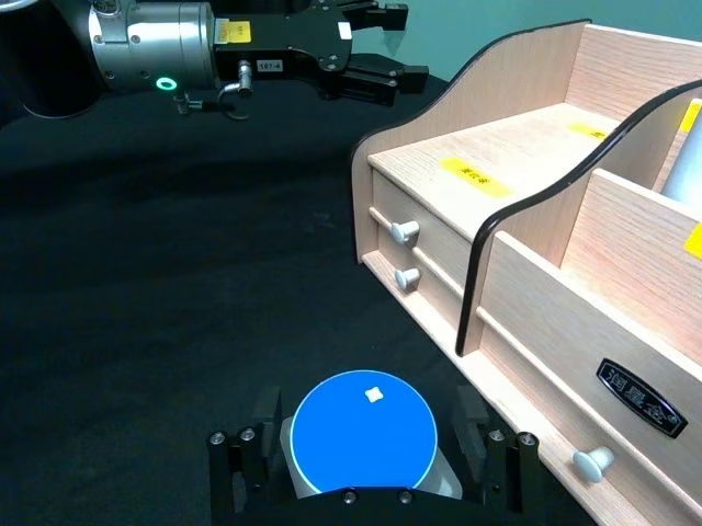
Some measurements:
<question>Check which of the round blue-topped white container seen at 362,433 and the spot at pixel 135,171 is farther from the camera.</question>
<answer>The spot at pixel 135,171.</answer>
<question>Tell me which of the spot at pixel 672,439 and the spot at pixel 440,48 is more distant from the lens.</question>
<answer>The spot at pixel 440,48.</answer>
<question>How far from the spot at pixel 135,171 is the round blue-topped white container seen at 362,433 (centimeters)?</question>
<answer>40.9 centimeters.</answer>
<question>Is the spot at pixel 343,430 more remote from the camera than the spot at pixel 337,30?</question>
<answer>No.</answer>
